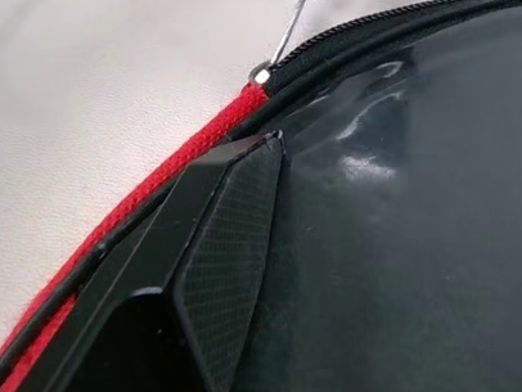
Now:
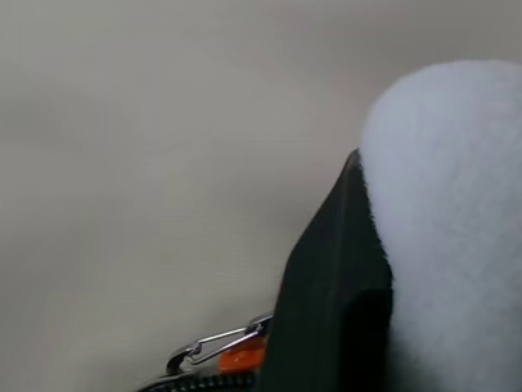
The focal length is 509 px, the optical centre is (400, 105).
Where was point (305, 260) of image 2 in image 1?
on the gripper
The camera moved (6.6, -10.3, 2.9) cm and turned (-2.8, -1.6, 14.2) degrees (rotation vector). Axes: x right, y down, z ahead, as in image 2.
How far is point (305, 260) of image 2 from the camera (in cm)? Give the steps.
Same point in image 1: it moves with the camera, so can't triangulate
Estimated depth ≈ 6.2 cm
